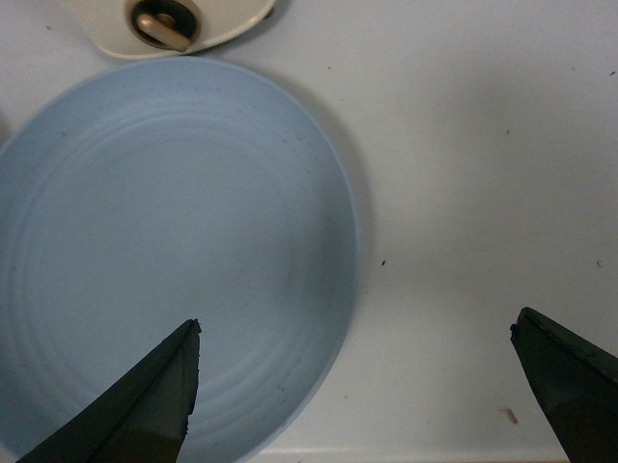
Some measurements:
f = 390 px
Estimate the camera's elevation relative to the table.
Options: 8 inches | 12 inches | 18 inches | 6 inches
8 inches
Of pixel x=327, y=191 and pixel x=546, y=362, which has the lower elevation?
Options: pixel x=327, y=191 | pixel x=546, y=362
pixel x=327, y=191
